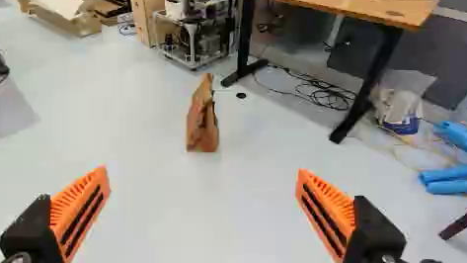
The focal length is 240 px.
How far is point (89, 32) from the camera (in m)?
2.61
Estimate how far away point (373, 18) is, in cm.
96.8
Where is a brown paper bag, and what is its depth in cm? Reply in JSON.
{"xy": [201, 134], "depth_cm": 125.9}
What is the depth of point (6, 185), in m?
1.16
